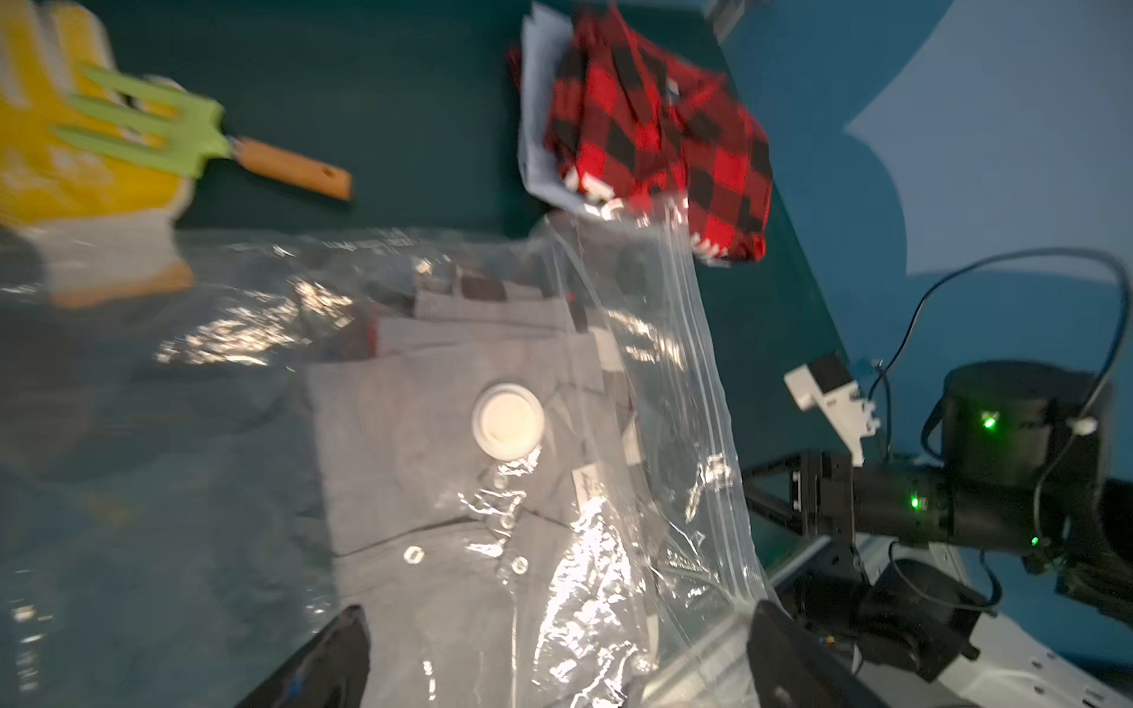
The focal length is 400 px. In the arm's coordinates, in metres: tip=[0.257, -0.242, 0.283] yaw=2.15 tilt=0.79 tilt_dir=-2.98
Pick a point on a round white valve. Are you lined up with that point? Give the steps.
Round white valve: pixel (508, 420)
Going straight down, the gripper lands at: (454, 507)
Error right in the picture ≈ 0.036 m
Error up in the picture ≈ 0.054 m
Picture right, in the arm's axes = (cos(yaw), sin(yaw)) = (cos(2.15), sin(2.15)) = (-0.547, 0.837)
Picture up, in the arm's axes = (-sin(yaw), cos(yaw)) = (-0.837, -0.547)
Move = error right × picture right + error up × picture up = 0.036 × (-0.547, 0.837) + 0.054 × (-0.837, -0.547) = (-0.065, 0.001) m
New position = tip + move = (0.257, -0.242) + (-0.065, 0.001) = (0.192, -0.241) m
Length of the move = √((-0.065)² + 0.001²) = 0.065 m
Lined up (within 0.02 m)? 0.065 ≥ 0.02, so no
